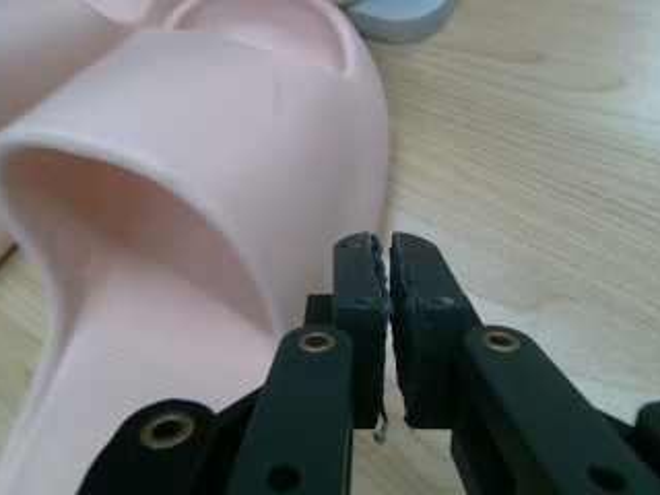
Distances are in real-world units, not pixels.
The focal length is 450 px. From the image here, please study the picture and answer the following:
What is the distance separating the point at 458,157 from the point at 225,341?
11.5 cm

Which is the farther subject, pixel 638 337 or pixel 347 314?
pixel 638 337

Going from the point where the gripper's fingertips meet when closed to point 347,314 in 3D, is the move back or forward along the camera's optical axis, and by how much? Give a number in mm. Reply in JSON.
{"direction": "back", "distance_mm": 34}

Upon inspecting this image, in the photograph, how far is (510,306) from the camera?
15.0 centimetres

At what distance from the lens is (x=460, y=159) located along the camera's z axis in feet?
0.583

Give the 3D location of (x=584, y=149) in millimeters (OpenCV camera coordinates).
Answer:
(98, -38, 169)

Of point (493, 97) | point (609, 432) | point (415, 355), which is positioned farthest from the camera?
point (493, 97)

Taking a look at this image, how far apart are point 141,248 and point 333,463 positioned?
15.2 cm

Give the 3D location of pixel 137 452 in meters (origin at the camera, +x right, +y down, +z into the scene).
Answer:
(-0.024, 0.025, 0.055)

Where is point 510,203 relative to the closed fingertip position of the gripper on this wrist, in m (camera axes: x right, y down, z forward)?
(0.055, -0.025, 0.054)

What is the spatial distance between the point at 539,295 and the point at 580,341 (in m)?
0.019

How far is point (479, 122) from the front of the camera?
183 mm

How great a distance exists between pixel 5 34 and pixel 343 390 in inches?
8.02

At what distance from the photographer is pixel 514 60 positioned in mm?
193

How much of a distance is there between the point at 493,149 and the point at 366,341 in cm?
12.7

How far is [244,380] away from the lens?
0.511 feet

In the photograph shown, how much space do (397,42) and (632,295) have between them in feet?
0.482

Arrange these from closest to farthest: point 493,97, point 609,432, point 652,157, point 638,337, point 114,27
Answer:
1. point 609,432
2. point 638,337
3. point 652,157
4. point 493,97
5. point 114,27

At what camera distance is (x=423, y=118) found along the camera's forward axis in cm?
19.0

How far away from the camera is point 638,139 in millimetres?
166

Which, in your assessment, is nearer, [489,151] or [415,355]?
[415,355]

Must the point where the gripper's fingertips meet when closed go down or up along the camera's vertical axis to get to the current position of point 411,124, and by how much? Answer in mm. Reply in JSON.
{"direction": "up", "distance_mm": 61}

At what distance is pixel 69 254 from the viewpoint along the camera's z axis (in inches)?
6.54

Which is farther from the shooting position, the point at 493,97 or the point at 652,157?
the point at 493,97

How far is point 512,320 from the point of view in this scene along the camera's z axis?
0.148m

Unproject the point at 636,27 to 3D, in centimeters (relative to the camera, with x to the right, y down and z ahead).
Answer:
(13.2, -9.5, 18.8)

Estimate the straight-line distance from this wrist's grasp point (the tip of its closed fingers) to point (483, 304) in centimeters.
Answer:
5.8
